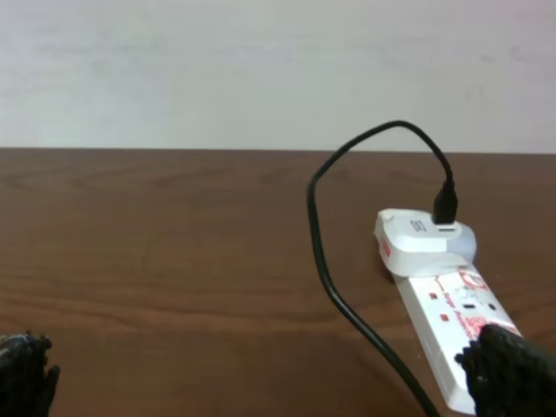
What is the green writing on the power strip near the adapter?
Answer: The writing on the power strip is red, not green, and it is too blurry to read.
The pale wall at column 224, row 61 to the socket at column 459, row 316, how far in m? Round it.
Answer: Best guess: 0.42 metres.
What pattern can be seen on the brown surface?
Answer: The brown surface has a wood grain pattern.
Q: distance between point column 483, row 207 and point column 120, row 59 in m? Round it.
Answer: I'd say 0.49 metres.
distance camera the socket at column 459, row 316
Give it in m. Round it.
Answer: Depth: 0.31 metres.
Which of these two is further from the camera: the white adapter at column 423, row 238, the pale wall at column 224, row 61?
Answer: The pale wall is deeper.
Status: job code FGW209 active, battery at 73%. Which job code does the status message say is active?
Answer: The active job code is FGW209.
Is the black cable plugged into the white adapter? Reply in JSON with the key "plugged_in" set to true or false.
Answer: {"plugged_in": true}
